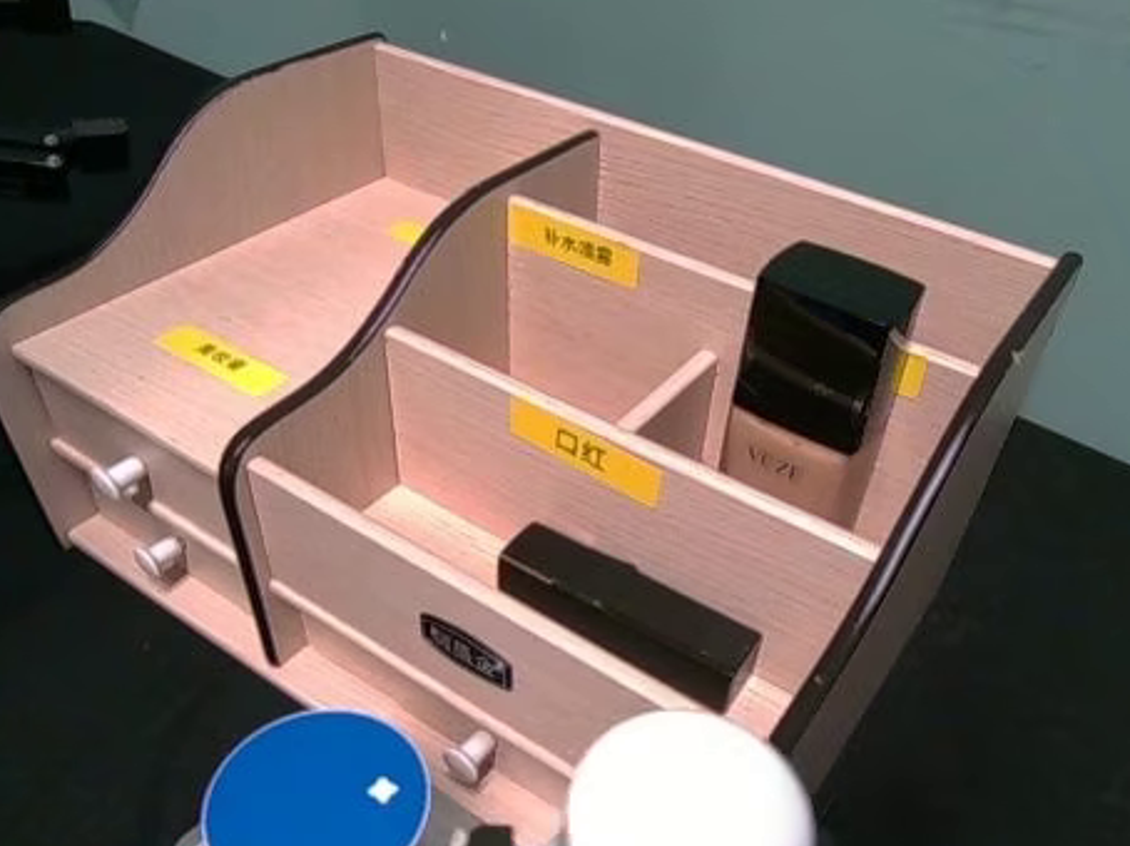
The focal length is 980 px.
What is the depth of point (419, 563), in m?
0.244
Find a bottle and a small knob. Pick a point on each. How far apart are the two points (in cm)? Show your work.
Bottle: at (827, 317), depth ≈ 24.0 cm
Small knob: at (120, 481), depth ≈ 30.0 cm
Offset in the image plane ≈ 20.7 cm
Depth offset = 30.0 − 24.0 = 6.0 cm
Total distance = √(offset in the image plane² + depth offset²) = √(20.7² + 6.0²) = 21.6 cm
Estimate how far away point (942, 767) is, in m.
0.316
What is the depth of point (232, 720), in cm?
31.1
